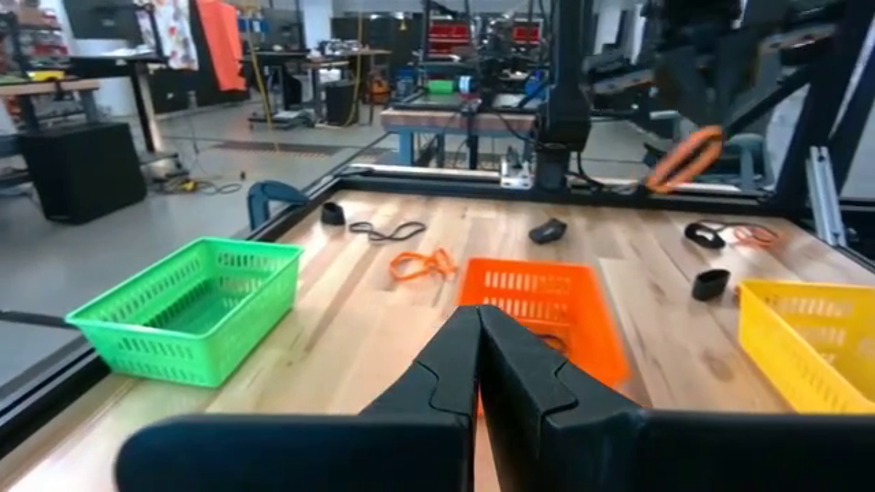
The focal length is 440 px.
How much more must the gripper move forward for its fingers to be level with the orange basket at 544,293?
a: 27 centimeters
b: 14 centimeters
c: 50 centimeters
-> a
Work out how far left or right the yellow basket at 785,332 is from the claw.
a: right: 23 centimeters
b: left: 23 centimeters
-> a
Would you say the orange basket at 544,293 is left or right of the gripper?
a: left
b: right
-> b
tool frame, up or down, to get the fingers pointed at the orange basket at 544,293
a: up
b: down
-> b
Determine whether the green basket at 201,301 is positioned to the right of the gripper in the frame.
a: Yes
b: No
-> b
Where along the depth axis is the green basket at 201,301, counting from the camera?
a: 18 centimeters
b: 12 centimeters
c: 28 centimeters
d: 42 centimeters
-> d
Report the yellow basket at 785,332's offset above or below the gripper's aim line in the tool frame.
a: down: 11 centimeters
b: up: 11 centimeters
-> a
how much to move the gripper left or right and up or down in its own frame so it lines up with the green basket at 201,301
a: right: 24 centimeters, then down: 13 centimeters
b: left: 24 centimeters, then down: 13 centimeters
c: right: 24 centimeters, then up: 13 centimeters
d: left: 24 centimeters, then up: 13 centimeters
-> b
